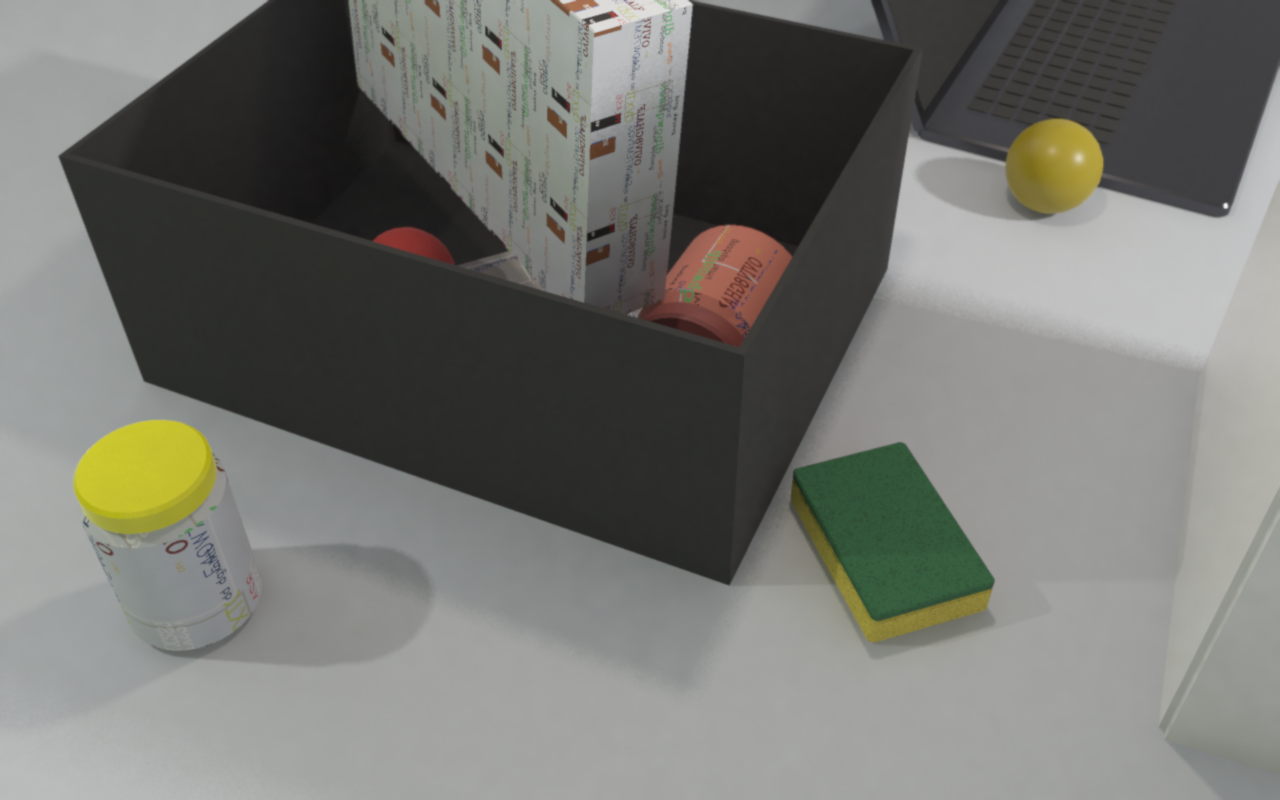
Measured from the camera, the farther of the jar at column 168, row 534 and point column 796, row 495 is point column 796, row 495.
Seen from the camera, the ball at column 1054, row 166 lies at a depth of ninety centimetres.
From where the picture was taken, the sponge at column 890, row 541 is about seventy centimetres away.
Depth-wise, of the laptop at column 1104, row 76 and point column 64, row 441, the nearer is point column 64, row 441.
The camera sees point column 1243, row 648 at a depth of fifty-eight centimetres.
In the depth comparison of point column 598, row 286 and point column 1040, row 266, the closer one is point column 598, row 286.
